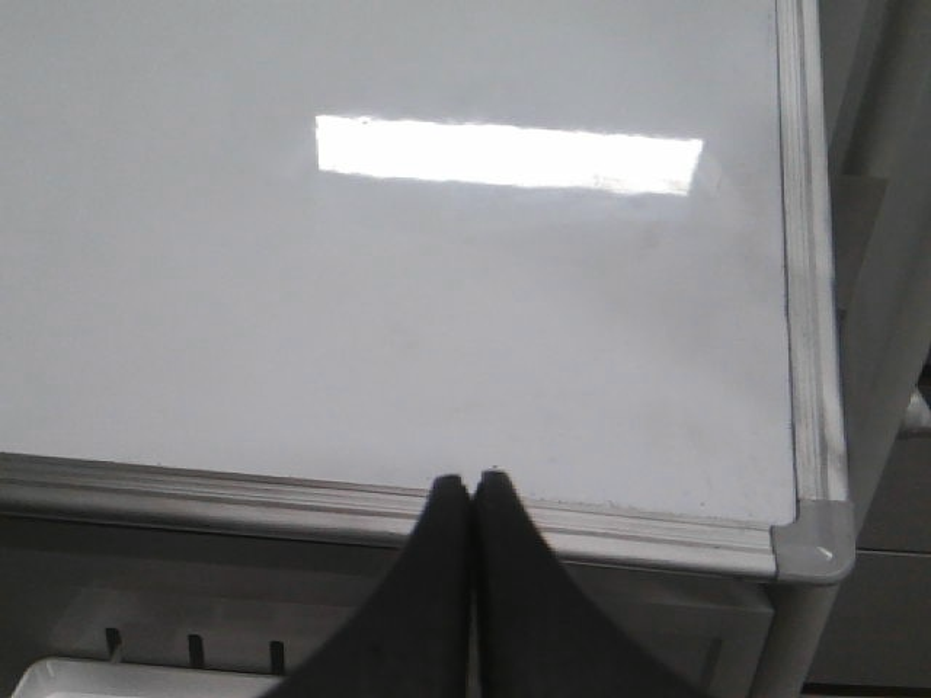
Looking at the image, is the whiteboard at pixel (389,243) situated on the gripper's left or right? left
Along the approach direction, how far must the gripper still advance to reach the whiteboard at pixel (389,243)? approx. 192 mm
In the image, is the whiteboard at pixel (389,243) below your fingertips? no
